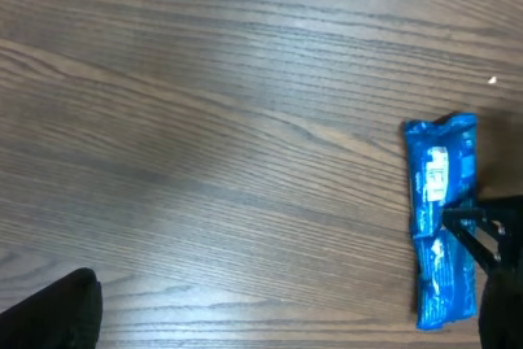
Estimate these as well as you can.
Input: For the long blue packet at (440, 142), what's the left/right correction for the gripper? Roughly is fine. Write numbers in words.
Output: Right thirteen centimetres
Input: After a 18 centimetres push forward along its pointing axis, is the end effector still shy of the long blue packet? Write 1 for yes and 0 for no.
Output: 1
